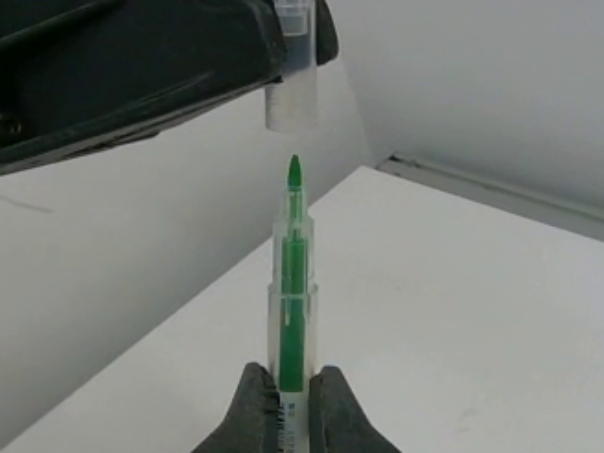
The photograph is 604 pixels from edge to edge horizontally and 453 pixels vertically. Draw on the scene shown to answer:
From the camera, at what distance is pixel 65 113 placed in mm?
157

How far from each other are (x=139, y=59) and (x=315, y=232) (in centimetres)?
65.7

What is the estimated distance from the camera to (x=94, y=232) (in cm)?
79.4

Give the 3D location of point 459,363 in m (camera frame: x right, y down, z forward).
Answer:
(0.129, 0.112, 0.586)

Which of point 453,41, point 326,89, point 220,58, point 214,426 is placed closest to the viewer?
point 220,58

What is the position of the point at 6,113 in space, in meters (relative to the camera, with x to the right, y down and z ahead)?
(-0.065, -0.025, 0.161)

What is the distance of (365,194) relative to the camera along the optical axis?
82.6cm

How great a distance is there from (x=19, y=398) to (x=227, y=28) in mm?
762

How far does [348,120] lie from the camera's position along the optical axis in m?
0.968

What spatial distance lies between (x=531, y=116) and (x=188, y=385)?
1.414 feet

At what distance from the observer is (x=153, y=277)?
0.854m

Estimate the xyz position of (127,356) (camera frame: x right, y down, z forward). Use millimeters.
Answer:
(-178, 133, 735)

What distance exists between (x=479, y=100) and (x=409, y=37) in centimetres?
10.6

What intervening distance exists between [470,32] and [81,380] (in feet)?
1.886

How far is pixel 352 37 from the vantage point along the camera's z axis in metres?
0.888

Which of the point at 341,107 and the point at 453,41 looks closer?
the point at 453,41

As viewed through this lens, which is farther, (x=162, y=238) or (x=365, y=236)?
(x=162, y=238)

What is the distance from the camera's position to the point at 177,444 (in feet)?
2.020

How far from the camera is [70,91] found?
0.509 ft

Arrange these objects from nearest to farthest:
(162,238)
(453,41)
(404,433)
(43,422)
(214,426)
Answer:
1. (404,433)
2. (214,426)
3. (43,422)
4. (453,41)
5. (162,238)

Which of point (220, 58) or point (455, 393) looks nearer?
point (220, 58)

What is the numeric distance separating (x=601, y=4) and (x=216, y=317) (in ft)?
1.488

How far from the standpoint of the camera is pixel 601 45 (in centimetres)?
62.9
